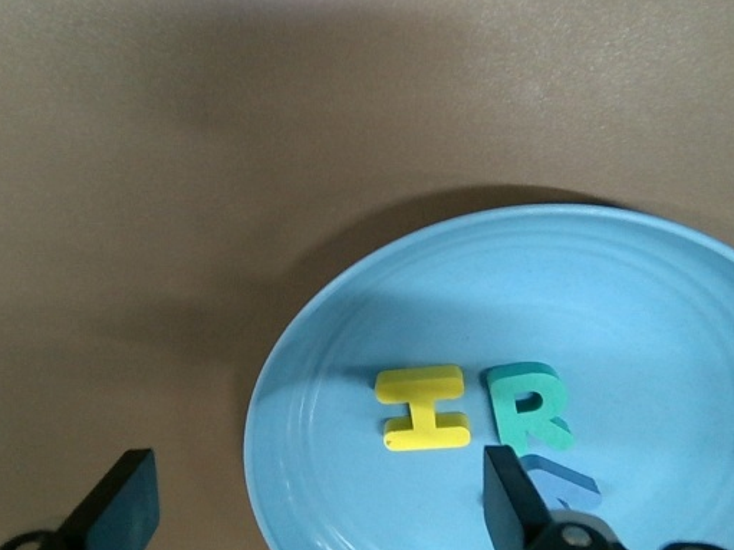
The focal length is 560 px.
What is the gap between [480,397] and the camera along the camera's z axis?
20.4 cm

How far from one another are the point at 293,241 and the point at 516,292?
0.08 metres

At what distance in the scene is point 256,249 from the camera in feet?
0.63

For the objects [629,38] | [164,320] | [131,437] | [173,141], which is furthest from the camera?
[131,437]

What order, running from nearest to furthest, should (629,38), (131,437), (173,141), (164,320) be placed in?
(629,38) → (173,141) → (164,320) → (131,437)

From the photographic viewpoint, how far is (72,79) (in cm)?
17.6

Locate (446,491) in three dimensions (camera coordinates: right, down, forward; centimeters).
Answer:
(3.1, 8.4, 21.9)

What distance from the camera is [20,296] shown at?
207mm

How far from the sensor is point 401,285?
7.27 inches

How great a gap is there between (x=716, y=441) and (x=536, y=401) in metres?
0.07

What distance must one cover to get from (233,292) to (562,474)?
0.14 metres

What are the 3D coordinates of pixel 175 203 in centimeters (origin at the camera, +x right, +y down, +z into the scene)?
(-6.6, -2.5, 18.9)

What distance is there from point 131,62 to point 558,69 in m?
0.13

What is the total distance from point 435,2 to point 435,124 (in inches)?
1.40

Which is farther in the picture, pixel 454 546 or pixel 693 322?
pixel 454 546

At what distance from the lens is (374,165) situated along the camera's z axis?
0.18m

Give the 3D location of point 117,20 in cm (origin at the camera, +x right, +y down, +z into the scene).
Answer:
(-7.8, -8.0, 16.9)

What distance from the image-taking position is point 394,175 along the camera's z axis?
0.592ft

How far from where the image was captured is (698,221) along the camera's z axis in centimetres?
17.9

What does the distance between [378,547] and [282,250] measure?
129 mm

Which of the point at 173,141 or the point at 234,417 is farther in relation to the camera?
the point at 234,417

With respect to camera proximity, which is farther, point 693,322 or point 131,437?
point 131,437

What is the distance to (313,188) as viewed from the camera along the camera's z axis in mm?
184
